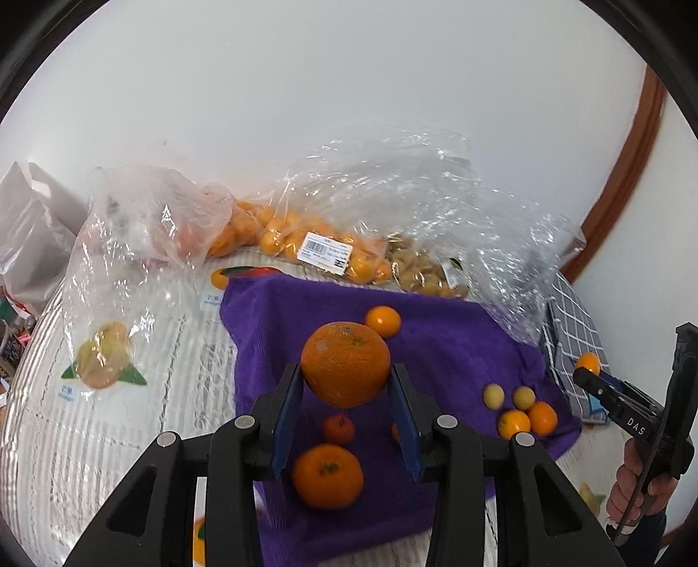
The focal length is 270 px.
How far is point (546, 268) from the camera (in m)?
0.29
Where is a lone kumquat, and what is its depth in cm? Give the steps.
Location: (383, 322)
Edges: (370, 309), (398, 331)
Size in pixels = √((398 − 370)² + (331 − 309)²) = 36 px
Physical size ≈ 3.5 cm
Distance = focal length × physical size / size in pixels = 270 × 3.5 / 36 = 26.2 cm
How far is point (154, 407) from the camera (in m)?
0.14
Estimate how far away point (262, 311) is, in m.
0.20
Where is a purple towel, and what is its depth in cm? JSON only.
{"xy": [454, 349], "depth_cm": 28.0}
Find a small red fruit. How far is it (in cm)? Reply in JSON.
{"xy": [338, 428], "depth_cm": 16.5}
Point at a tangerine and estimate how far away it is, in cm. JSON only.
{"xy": [327, 476], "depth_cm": 12.4}
